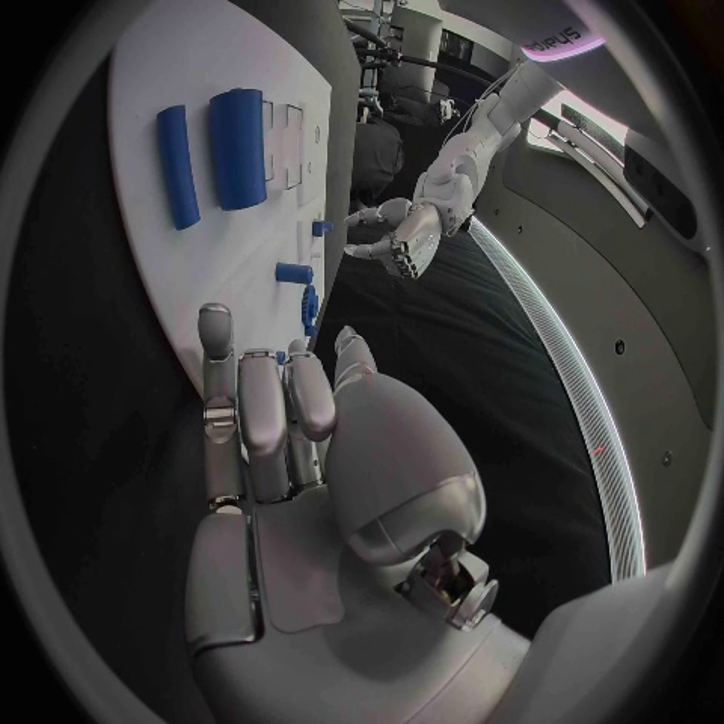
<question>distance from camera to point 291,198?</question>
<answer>9.1 inches</answer>
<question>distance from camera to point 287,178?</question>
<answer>6.7 inches</answer>
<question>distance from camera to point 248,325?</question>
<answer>6.7 inches</answer>
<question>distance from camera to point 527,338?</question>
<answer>51.6 inches</answer>
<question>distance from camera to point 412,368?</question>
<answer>41.2 inches</answer>
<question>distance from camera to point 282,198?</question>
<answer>8.1 inches</answer>
